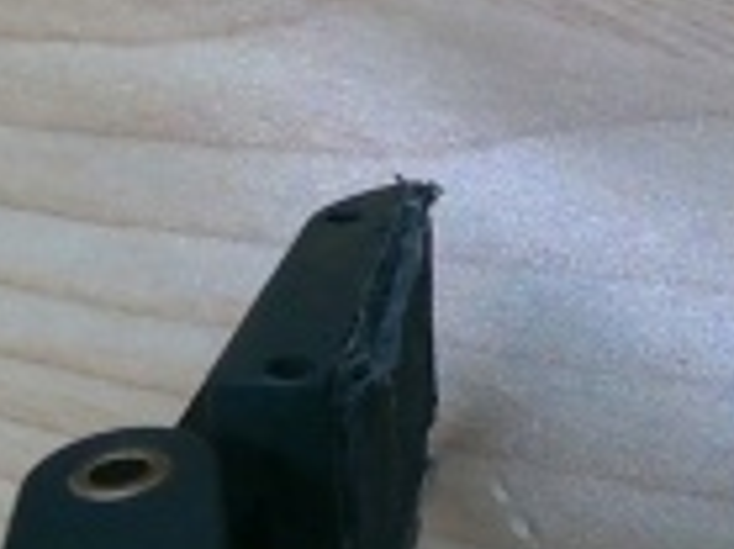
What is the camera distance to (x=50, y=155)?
0.140 meters

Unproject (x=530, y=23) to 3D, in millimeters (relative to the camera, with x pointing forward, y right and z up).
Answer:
(131, 19, 29)

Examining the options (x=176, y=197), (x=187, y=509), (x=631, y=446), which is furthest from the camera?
(x=176, y=197)

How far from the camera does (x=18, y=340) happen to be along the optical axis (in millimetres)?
131

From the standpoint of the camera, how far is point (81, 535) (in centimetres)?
6.7

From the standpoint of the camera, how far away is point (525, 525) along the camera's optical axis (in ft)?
0.354

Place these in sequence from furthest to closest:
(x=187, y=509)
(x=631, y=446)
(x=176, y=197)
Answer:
1. (x=176, y=197)
2. (x=631, y=446)
3. (x=187, y=509)

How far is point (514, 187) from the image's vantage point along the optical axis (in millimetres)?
123

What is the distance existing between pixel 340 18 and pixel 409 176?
0.079 ft

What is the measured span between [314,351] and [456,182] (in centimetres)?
5.3

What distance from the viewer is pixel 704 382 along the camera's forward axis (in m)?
0.109

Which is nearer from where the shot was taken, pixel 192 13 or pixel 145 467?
pixel 145 467

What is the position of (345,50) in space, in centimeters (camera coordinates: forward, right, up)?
(13.6, -0.2, 2.6)

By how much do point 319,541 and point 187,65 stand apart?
0.080 meters

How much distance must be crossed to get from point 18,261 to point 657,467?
0.073 m

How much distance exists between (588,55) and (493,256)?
27mm

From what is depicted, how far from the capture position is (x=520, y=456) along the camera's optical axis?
111mm

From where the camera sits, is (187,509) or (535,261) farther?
(535,261)

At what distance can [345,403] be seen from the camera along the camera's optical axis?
0.241 feet

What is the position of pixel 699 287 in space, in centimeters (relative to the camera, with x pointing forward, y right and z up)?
(11.3, 3.4, -0.1)

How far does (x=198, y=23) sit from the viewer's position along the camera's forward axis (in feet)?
0.471

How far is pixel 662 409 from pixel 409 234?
0.110ft

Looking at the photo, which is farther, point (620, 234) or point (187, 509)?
point (620, 234)
